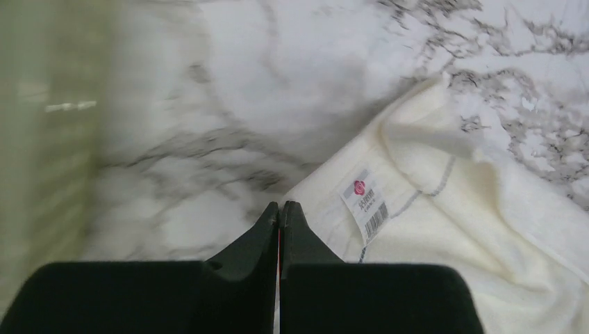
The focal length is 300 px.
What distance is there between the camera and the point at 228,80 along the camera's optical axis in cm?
18.4

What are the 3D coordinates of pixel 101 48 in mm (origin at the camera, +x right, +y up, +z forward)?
(-108, 67, 164)

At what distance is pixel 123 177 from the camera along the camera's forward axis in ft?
0.594

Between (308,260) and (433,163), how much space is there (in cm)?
17.3

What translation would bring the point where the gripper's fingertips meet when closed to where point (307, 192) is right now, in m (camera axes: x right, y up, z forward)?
(0.014, 0.004, 0.053)

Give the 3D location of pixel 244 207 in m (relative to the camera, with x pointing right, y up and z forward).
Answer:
(-0.036, -0.025, 0.204)

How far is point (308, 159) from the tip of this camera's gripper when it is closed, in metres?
0.066

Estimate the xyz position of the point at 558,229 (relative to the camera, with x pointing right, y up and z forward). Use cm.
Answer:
(22.4, -5.1, 25.5)

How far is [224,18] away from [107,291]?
179mm

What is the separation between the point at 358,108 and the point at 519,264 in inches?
7.98

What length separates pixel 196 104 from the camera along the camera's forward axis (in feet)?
0.600

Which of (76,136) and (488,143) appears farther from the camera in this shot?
(488,143)

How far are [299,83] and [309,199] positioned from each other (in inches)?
3.00

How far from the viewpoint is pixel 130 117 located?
17.5 centimetres

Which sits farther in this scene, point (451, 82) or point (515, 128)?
point (515, 128)

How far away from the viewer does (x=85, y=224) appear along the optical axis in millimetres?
181

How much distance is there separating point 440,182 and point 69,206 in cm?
24.0

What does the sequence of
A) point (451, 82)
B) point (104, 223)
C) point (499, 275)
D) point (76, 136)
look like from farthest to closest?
1. point (499, 275)
2. point (451, 82)
3. point (104, 223)
4. point (76, 136)

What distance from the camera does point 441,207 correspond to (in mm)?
232

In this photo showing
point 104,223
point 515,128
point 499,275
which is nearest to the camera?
point 104,223

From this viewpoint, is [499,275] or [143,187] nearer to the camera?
[143,187]

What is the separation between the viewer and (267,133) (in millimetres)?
197

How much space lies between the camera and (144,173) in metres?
0.184

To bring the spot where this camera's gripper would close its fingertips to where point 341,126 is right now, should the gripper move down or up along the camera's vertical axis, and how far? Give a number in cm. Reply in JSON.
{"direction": "up", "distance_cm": 4.9}

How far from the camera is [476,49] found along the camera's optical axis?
222mm

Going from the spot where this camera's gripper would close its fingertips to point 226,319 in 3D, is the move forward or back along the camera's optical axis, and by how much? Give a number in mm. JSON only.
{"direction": "back", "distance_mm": 106}

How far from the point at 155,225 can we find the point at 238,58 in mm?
117
